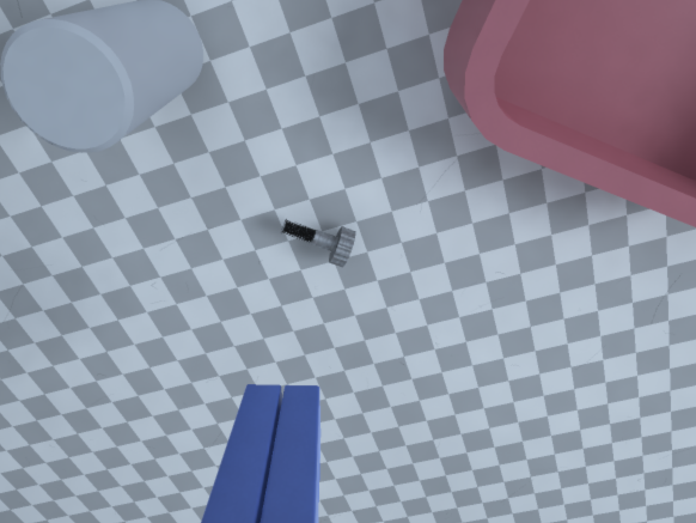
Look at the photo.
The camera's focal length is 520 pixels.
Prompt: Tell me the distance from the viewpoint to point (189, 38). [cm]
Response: 15.4 centimeters

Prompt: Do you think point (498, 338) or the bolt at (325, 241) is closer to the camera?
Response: the bolt at (325, 241)

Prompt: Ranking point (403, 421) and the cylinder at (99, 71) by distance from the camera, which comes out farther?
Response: point (403, 421)

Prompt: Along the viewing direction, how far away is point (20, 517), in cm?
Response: 29.3 centimeters

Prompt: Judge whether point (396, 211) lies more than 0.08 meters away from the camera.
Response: yes

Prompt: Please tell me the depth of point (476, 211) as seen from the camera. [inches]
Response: 7.6 inches

